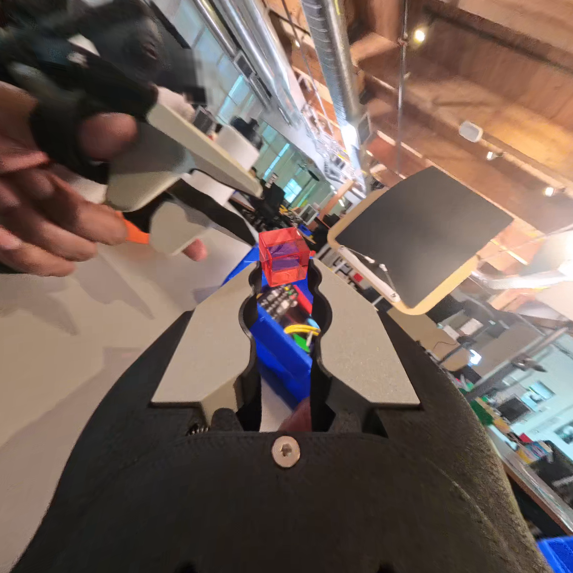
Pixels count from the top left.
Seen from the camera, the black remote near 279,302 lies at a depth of 37 cm.
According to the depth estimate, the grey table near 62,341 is 16 cm from the camera.
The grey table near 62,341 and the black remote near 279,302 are 25 cm apart.
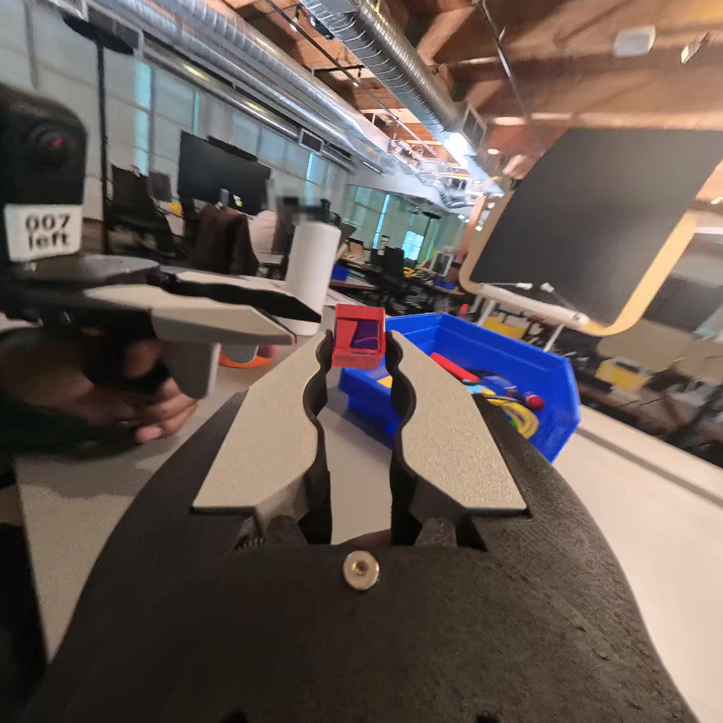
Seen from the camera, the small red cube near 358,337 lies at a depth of 14 cm.
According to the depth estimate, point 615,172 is 58 cm from the camera.
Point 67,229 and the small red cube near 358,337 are 19 cm apart.
